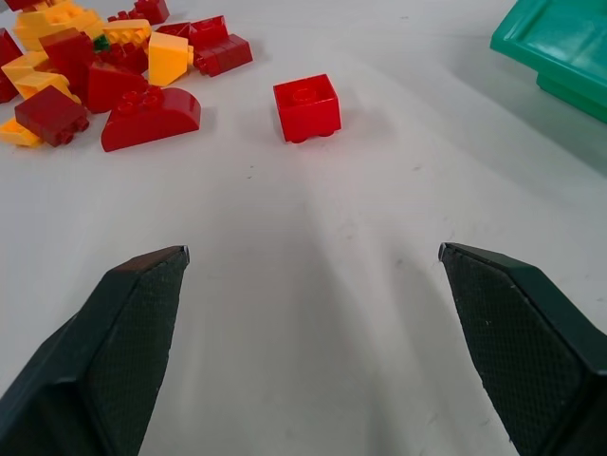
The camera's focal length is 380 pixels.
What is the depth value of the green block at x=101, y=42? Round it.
30 centimetres
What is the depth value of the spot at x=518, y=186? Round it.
16 centimetres
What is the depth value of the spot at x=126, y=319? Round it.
7 centimetres
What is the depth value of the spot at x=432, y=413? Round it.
10 centimetres
